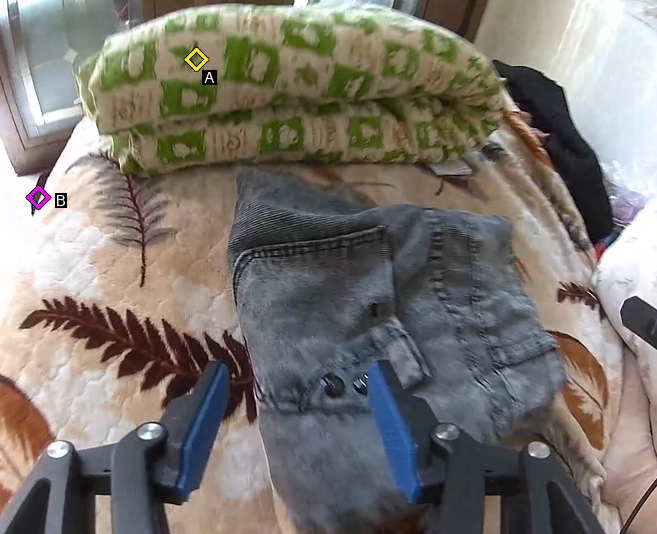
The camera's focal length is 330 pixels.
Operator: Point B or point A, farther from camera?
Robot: point B
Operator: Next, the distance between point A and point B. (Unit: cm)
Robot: around 95.9 centimeters
